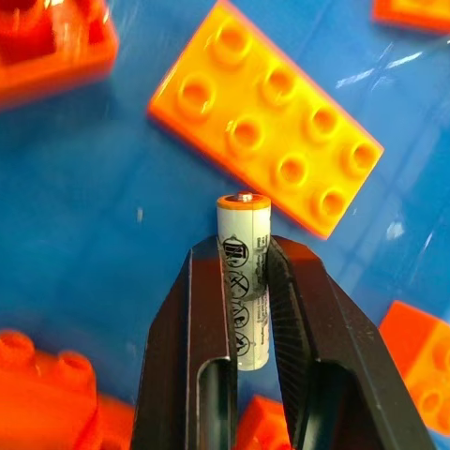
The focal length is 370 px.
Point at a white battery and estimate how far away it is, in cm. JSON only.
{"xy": [243, 234], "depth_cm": 9.1}
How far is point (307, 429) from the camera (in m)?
0.064
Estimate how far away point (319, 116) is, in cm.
10.2
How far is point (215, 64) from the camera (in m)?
0.089
